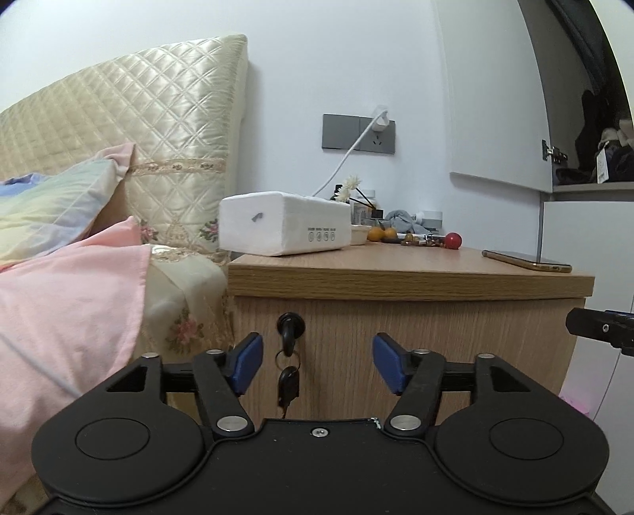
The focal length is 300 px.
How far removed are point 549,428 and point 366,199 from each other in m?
0.59

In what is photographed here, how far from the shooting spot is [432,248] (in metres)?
0.47

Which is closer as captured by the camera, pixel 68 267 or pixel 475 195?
pixel 68 267

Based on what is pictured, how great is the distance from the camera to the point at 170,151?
1.607 ft

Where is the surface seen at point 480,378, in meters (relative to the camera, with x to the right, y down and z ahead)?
(0.049, 0.035, 0.077)

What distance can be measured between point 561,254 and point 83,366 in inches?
36.31

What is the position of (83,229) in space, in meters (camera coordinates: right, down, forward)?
(-0.368, -0.055, 0.343)

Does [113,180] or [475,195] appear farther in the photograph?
[475,195]

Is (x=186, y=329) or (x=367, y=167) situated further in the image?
(x=367, y=167)

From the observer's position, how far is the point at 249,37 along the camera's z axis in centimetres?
57.5

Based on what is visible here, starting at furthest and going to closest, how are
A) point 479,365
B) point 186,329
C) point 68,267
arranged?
point 186,329
point 68,267
point 479,365

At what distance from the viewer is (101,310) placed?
0.19 metres

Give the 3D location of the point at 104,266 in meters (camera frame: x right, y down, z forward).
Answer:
(-0.218, 0.001, 0.237)

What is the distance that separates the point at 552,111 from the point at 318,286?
0.94 meters

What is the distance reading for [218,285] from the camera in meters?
0.44

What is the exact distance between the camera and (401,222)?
59.5 centimetres

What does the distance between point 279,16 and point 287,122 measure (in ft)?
1.10

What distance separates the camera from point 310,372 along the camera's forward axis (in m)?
0.24

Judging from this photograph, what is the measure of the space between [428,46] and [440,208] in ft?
1.50

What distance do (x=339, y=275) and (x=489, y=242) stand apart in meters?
0.64

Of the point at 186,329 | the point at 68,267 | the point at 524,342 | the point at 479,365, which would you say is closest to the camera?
the point at 479,365

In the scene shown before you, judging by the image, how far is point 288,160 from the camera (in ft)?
2.10

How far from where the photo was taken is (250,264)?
21.8 cm
